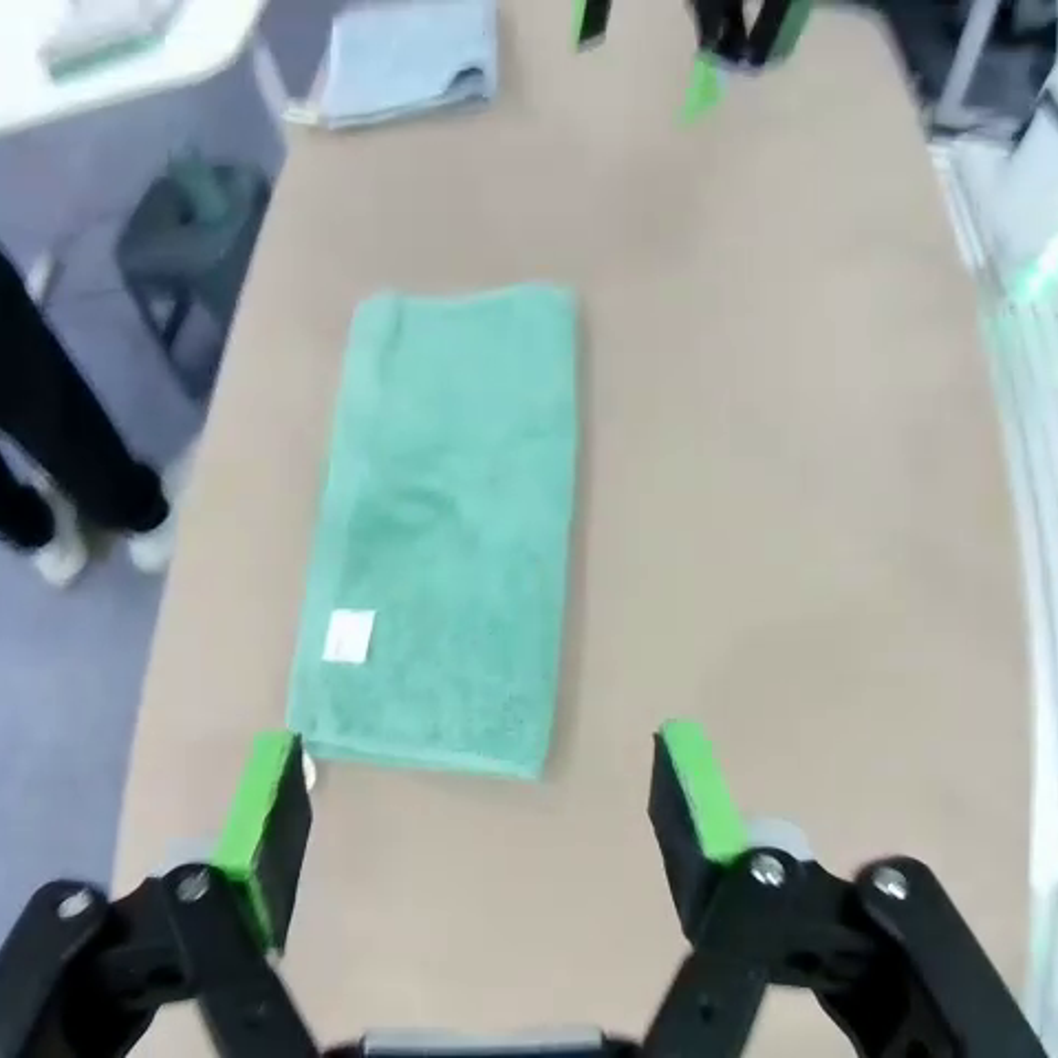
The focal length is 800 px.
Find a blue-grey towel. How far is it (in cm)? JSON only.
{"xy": [411, 58], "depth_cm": 67.9}
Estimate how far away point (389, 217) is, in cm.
62.9
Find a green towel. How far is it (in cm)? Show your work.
Location: (441, 532)
Endpoints: (318, 510), (570, 536)
Apparent size = √((570 - 318)² + (536 - 510)²) = 253 px
Physical size ≈ 17.0 cm
Distance from the camera = focal length × physical size / apparent size = 800 × 17.0 / 253 = 53.8 cm
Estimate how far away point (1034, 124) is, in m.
0.591
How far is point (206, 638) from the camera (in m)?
0.521
